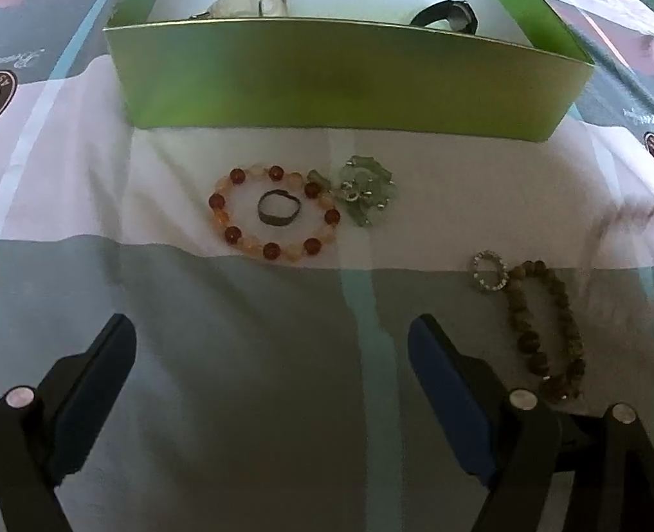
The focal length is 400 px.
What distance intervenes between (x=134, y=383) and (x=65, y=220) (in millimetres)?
93

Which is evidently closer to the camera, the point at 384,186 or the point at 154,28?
the point at 154,28

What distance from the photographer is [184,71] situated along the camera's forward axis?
0.166 m

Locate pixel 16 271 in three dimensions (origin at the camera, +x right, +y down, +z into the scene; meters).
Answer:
(-0.154, 0.008, 0.154)

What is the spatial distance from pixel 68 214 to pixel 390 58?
0.596ft

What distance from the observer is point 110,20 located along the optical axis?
5.40 inches

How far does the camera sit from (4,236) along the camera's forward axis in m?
0.160

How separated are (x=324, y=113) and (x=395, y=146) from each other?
4.5cm

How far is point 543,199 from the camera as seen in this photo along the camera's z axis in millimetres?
217

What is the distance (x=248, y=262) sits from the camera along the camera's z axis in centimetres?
17.6

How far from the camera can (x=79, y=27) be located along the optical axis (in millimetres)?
235

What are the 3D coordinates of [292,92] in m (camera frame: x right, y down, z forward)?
(-0.016, -0.088, 0.188)

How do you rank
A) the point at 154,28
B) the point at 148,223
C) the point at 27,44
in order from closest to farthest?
1. the point at 154,28
2. the point at 148,223
3. the point at 27,44

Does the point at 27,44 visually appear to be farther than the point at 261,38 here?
Yes

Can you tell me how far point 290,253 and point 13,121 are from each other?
8.28 inches

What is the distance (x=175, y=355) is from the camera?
154mm

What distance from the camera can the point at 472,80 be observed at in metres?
0.186

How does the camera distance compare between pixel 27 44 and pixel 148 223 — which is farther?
pixel 27 44

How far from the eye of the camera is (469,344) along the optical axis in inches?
6.89

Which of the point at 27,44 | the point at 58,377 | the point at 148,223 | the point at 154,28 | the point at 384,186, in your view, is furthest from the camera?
the point at 27,44

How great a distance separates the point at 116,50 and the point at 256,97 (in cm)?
7.7

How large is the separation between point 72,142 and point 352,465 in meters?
0.224

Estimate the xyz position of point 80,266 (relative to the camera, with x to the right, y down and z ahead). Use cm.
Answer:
(-11.6, 0.3, 16.2)
